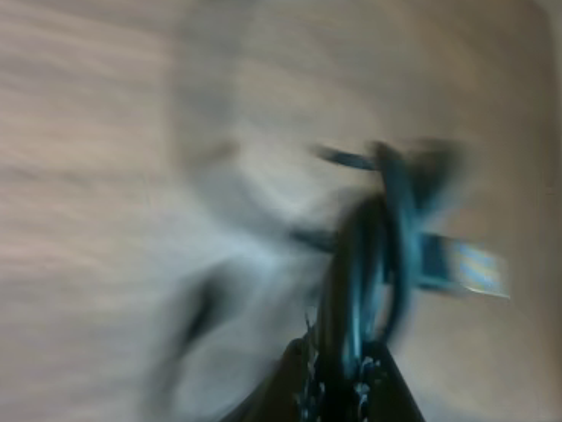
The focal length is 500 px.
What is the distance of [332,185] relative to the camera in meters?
0.44

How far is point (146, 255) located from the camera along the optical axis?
1.087ft

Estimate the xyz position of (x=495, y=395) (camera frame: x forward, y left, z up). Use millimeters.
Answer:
(617, -278, -239)

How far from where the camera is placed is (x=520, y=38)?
72.5cm

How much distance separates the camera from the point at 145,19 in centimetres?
33.7

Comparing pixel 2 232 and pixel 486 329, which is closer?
pixel 2 232

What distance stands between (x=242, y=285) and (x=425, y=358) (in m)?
0.26

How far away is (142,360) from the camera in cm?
32.7

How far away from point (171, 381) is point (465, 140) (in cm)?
44.7

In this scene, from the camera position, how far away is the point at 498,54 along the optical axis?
0.67 meters

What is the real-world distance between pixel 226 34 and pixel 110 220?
16.4 centimetres

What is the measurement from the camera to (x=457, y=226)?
22.72 inches

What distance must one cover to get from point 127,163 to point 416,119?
0.33 meters

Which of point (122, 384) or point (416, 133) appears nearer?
point (122, 384)

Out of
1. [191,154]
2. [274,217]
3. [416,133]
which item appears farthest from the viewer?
[416,133]

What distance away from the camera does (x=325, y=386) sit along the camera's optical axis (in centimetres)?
8.5

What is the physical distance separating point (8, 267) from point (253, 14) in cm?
25.1

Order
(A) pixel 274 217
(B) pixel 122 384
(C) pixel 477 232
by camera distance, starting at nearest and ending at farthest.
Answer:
(B) pixel 122 384
(A) pixel 274 217
(C) pixel 477 232

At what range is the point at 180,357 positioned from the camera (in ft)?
1.13

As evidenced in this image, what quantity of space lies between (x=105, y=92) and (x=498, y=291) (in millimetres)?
540

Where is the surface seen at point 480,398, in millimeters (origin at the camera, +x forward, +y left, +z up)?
(591, -247, -231)

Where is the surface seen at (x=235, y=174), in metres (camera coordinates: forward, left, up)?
(0.378, 0.033, 0.028)

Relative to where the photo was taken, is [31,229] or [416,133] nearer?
[31,229]
